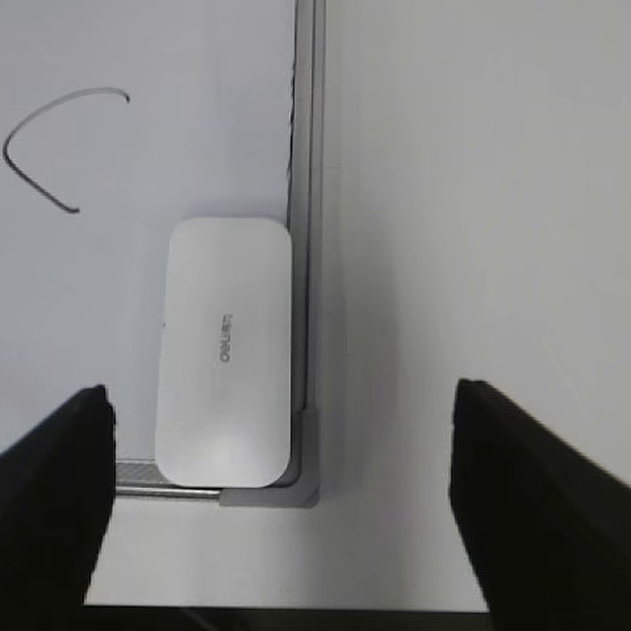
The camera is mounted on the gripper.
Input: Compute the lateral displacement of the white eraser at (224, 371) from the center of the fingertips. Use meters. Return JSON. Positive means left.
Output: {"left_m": 0.024}
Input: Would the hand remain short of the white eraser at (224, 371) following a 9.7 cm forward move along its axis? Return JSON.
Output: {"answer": true}
